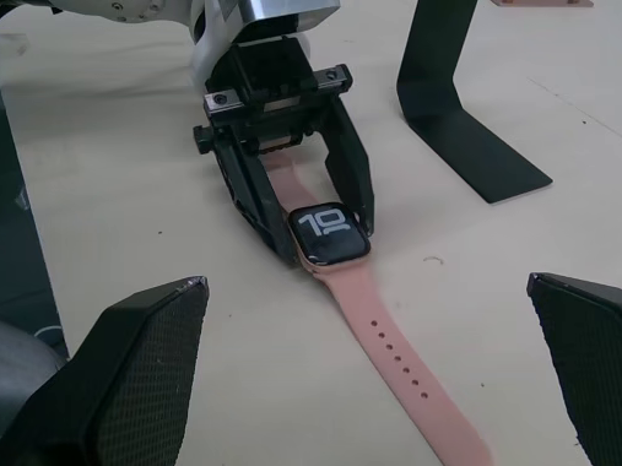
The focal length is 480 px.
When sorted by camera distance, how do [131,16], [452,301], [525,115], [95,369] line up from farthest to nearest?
1. [525,115]
2. [131,16]
3. [452,301]
4. [95,369]

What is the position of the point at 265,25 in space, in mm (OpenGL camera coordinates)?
(-19, 87, -205)

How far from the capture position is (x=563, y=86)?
1.369ft

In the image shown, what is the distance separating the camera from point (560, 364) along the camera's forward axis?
90mm

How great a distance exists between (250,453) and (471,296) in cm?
12.7

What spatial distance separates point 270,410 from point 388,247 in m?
0.107

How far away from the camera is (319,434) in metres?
0.181

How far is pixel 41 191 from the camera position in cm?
26.7

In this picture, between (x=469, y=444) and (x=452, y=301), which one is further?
(x=452, y=301)

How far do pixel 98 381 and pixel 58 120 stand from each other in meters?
0.302

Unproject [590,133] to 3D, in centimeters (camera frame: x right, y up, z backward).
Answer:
(21.3, 7.6, -36.4)

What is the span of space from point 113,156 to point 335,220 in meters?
0.146

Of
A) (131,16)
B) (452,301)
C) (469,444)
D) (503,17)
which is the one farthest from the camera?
(503,17)

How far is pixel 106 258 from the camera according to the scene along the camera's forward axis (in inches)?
9.31

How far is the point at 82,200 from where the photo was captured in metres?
0.264

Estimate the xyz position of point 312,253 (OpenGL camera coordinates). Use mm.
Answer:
(1, -10, -228)

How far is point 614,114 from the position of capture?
0.389 metres

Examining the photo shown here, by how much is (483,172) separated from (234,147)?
162 mm

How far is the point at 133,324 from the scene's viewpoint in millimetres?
73

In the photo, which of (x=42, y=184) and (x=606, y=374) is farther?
(x=42, y=184)

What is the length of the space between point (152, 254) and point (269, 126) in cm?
8.8

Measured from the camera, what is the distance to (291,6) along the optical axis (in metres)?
0.192

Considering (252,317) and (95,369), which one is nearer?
(95,369)
